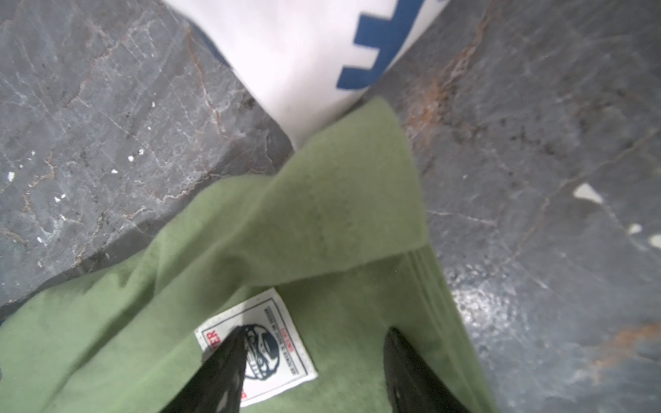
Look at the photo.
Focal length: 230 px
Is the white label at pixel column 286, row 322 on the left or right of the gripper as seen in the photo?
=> Left.
